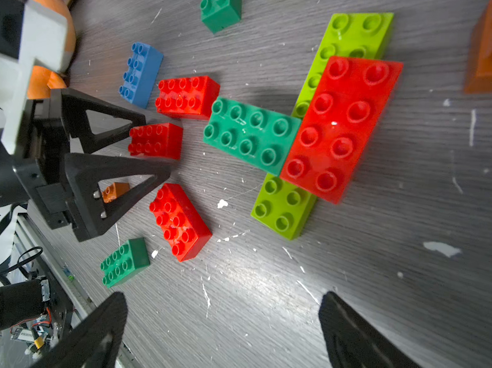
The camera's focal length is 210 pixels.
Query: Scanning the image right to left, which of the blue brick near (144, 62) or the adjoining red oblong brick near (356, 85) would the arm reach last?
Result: the blue brick
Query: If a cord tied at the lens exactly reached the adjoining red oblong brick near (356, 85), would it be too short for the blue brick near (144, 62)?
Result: yes
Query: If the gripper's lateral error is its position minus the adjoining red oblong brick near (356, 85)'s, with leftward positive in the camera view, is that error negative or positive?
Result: positive
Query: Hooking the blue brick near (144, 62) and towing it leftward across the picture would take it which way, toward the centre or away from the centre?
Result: away from the centre
